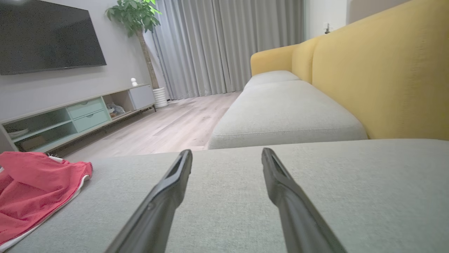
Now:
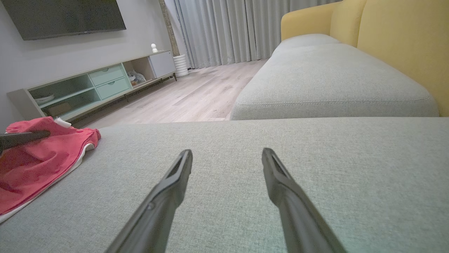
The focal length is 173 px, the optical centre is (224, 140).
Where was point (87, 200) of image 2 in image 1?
[94, 219]
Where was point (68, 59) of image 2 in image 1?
[46, 93]
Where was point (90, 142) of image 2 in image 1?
[87, 174]
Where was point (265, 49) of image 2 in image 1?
[238, 82]
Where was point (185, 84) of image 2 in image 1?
[164, 115]
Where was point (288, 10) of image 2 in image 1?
[256, 50]
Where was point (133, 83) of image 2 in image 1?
[112, 115]
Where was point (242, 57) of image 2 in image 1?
[218, 89]
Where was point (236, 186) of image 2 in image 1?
[211, 197]
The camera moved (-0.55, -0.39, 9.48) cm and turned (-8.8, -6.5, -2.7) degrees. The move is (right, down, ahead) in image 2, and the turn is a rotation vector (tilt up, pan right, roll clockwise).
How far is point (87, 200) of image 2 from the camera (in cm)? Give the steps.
Match in image 1: (94, 219)
Lens distortion: small
Without the rotation = (94, 219) rotated by (8.8, 6.5, 2.7) degrees = (125, 180)
Disparity in x = 125 - 87 = 38 px
Pixels from centre = 125 - 224 = -99 px
Depth = (focal length × move right - pixels from centre × move ahead) / disparity = (173 × (-0.55) - (-99) × 9.48) / 38 = (-95.15 - (-938.52)) / 38 = 843.37 / 38 = 22.2 cm
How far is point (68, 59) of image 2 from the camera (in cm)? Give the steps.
Match in image 1: (46, 93)
Lens distortion: too large to triangulate
Depth by eye ≈ 182.4 cm
